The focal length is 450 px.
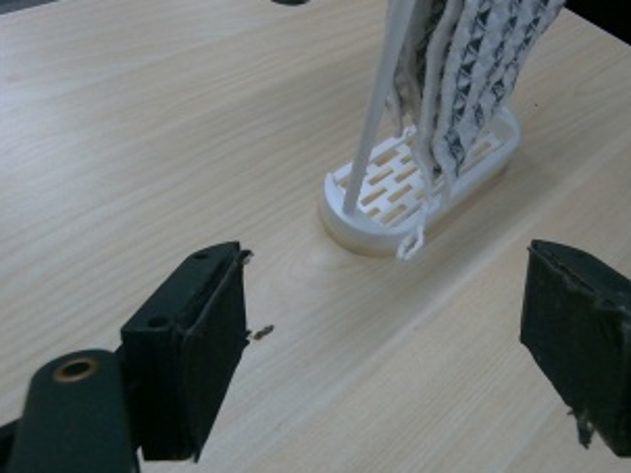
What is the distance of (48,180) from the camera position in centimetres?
29.3

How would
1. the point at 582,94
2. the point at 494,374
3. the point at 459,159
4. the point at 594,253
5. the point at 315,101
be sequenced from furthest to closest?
the point at 582,94
the point at 315,101
the point at 594,253
the point at 494,374
the point at 459,159

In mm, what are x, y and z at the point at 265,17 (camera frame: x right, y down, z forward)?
(-45, -201, 419)

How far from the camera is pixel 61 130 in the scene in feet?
1.046

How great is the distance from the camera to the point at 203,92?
0.351m

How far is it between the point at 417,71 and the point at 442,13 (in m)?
0.027

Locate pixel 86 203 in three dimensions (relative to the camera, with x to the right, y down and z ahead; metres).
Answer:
(-0.138, -0.020, 0.285)

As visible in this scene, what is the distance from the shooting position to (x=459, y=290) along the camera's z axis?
266mm

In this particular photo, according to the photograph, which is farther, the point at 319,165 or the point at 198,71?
the point at 198,71

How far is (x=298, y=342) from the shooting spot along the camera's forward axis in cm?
24.2

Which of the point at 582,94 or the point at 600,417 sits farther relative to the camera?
the point at 582,94

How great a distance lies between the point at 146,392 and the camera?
70mm

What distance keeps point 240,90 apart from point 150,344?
0.318m

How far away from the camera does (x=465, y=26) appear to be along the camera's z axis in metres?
0.174

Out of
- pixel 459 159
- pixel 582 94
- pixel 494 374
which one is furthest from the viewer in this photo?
pixel 582 94

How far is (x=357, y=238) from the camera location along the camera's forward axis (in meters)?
0.265

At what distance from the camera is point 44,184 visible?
0.954ft

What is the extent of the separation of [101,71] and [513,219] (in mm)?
325

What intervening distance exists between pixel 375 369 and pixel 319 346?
0.105 ft

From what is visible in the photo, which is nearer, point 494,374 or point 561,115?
point 494,374

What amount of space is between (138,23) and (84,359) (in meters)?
0.400

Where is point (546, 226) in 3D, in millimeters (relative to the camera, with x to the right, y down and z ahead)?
(159, -7, 300)

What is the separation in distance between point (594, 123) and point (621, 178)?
0.204 ft
